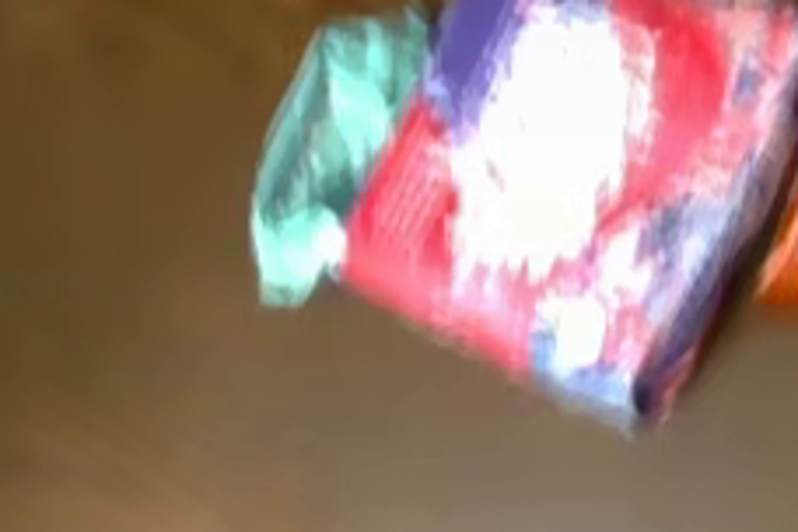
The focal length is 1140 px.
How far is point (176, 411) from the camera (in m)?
0.463
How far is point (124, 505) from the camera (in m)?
0.465
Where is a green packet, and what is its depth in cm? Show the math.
Pixel: (362, 68)
Endpoints: (262, 294), (382, 14)
Apparent span = √((382 - 262)² + (294 - 14)²) = 305 px
Real span ≈ 10.9 cm
Depth = focal length × real span / apparent span = 1140 × 10.9 / 305 = 40.7 cm
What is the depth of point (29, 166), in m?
0.522
